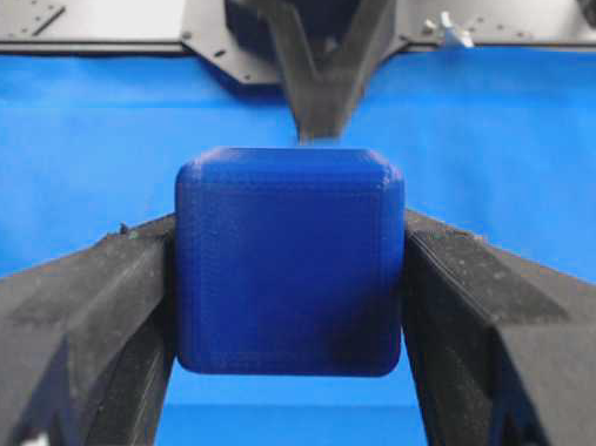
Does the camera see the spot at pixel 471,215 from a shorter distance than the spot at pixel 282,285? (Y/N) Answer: N
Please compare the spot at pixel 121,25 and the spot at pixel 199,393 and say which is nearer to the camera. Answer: That would be the spot at pixel 199,393.
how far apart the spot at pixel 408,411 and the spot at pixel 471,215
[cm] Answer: Just about 16.5 centimeters.
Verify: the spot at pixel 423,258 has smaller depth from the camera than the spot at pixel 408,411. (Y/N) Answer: Y
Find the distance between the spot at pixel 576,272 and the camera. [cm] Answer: Its depth is about 52.3 centimeters.
